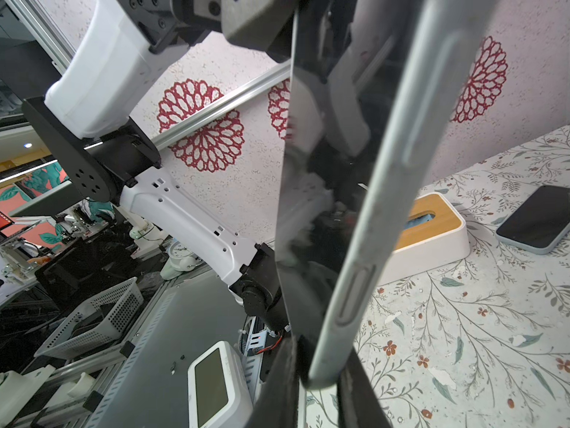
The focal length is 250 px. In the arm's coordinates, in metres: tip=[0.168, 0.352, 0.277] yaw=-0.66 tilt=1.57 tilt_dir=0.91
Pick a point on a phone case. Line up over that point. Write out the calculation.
Phone case: pixel (541, 250)
Spot straight below the gripper: (319, 355)
Error right in the picture ≈ 0.250 m
Error up in the picture ≈ 0.239 m
Picture right, in the arm's axes = (cos(yaw), sin(yaw)) = (cos(-0.66), sin(-0.66)) = (0.790, -0.613)
Picture up, in the arm's axes = (-sin(yaw), cos(yaw)) = (0.613, 0.790)
Move = error right · picture right + error up · picture up = 0.250 · (0.790, -0.613) + 0.239 · (0.613, 0.790) = (0.344, 0.036) m
Goal = tip + move = (0.168, 0.352) + (0.344, 0.036) = (0.512, 0.388) m
Length of the move = √(0.344² + 0.036²) = 0.346 m
Lined up to begin with (within 0.02 m)? 0.346 ≥ 0.02, so no
